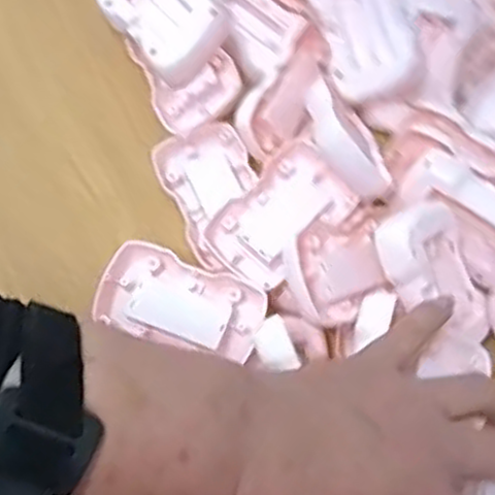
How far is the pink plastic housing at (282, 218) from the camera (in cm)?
44.6
